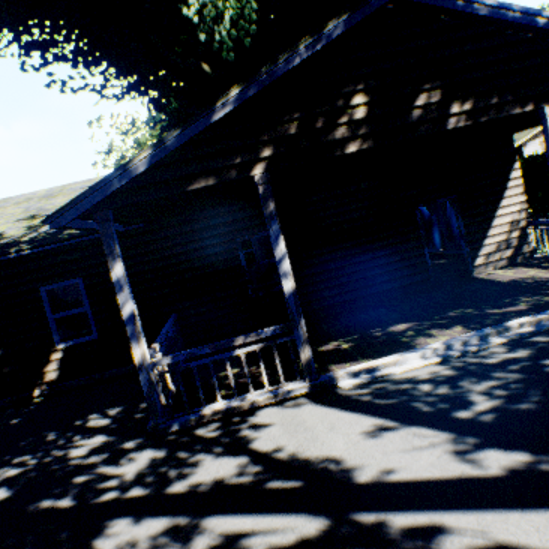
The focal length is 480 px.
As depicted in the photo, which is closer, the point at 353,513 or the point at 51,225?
the point at 353,513

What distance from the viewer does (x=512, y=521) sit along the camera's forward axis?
3.93m

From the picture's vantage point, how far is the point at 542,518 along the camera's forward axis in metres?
3.88

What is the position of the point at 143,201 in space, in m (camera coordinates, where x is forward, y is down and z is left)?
(7.31, -1.12, 1.99)

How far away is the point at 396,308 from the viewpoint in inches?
458

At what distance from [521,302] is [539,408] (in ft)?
14.7

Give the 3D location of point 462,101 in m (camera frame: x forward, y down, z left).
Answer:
(7.71, -2.85, -3.09)

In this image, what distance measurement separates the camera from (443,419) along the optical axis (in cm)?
588

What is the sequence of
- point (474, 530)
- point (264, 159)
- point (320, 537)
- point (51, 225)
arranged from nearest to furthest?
point (474, 530)
point (320, 537)
point (51, 225)
point (264, 159)

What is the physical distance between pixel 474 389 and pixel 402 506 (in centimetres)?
257

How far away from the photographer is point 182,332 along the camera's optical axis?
12518 mm

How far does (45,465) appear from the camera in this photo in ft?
25.2

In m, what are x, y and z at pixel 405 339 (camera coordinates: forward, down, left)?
(8.99, 1.20, -2.47)

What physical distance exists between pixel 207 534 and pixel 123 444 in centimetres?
337

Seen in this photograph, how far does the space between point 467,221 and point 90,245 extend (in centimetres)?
1000

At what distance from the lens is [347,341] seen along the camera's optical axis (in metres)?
9.89

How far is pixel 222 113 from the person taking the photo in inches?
269

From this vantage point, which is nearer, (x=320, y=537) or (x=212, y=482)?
(x=320, y=537)

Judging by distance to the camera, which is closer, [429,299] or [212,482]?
[212,482]

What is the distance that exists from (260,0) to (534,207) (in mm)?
15403

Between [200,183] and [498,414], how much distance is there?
5.15 metres

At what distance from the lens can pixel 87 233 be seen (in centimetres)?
1082

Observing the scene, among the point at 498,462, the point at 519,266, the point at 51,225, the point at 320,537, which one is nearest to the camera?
the point at 320,537
